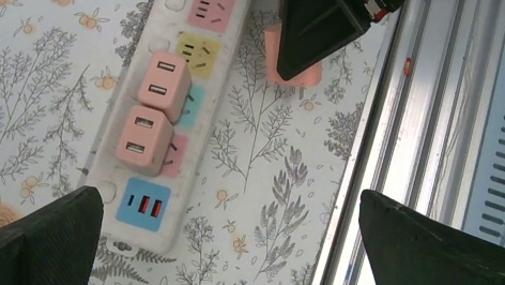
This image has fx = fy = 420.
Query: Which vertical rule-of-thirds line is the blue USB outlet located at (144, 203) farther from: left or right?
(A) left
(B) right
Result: (B)
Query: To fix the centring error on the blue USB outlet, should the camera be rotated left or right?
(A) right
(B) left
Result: (B)
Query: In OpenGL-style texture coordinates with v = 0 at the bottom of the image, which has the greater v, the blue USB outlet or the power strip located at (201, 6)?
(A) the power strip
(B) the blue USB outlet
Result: (A)
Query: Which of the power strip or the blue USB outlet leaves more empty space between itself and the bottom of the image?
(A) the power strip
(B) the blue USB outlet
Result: (A)
